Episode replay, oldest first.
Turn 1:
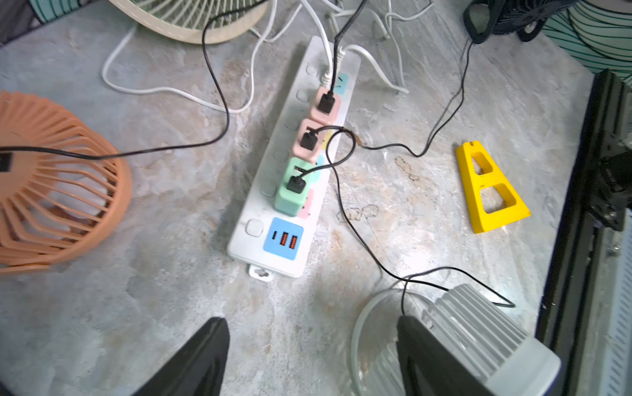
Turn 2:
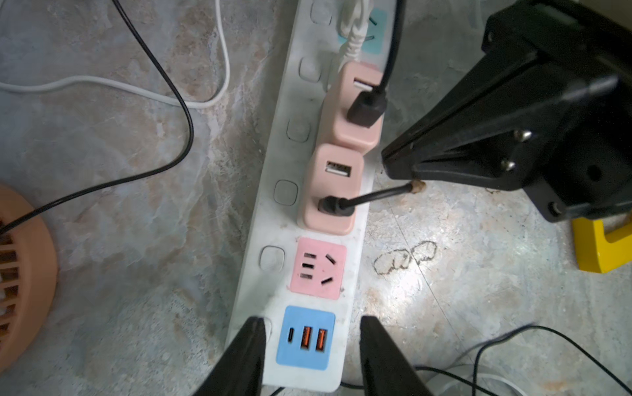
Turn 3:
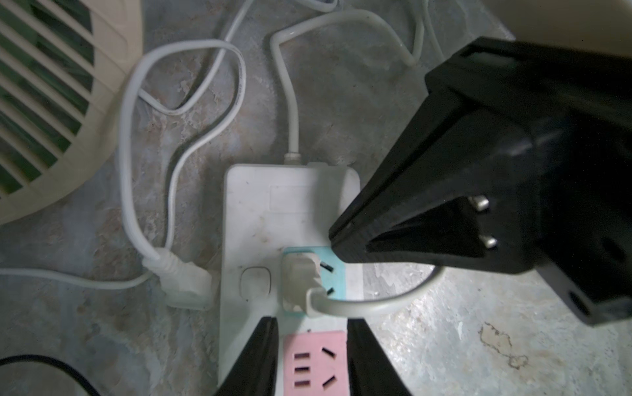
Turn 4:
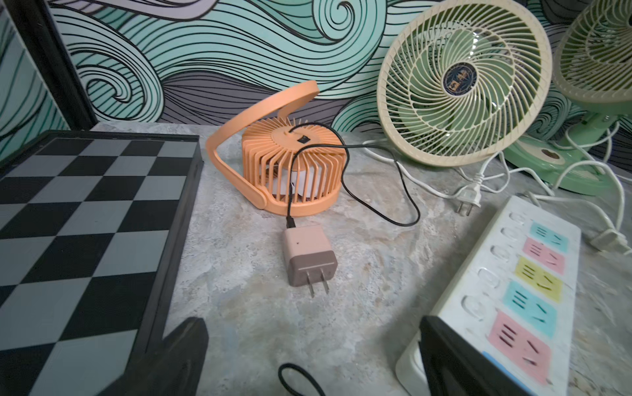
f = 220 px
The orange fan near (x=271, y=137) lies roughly 20.4 centimetres from the fingertips.
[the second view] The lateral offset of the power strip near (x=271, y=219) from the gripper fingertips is 2.7 centimetres to the left.
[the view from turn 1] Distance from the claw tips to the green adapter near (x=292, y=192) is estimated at 11.5 centimetres.
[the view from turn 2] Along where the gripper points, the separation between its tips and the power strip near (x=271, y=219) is 6.1 centimetres.
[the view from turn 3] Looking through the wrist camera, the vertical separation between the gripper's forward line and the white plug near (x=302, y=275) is 1.2 centimetres up.
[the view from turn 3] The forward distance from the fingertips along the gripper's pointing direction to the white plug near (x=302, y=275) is 1.5 centimetres.
